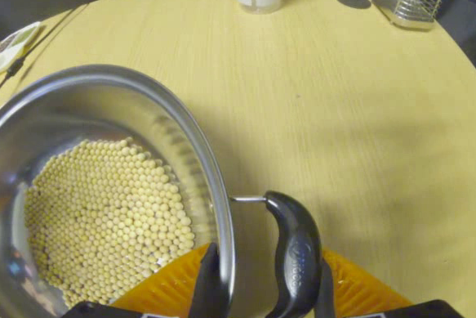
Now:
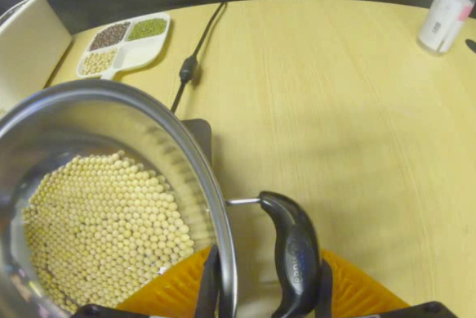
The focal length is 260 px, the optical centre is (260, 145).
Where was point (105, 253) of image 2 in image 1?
[104, 239]
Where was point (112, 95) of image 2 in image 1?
[121, 81]
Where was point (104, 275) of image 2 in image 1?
[101, 261]
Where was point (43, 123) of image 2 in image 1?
[53, 106]
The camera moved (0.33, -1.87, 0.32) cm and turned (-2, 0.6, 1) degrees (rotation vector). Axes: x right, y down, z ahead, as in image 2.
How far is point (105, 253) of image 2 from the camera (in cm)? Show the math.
Same point in image 1: (104, 239)
Lens distortion: too large to triangulate
Depth by eye ≈ 16.8 cm
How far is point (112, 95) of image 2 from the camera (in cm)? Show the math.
Same point in image 1: (121, 81)
Lens distortion: too large to triangulate
Depth by eye ≈ 14.9 cm
